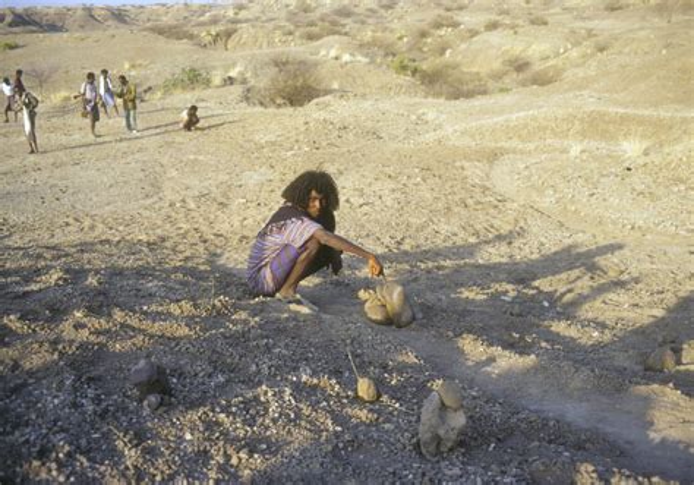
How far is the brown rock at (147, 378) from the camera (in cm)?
334.0
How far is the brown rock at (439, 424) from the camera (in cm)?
314.3
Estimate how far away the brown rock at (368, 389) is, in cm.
365.8
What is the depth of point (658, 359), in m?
4.77
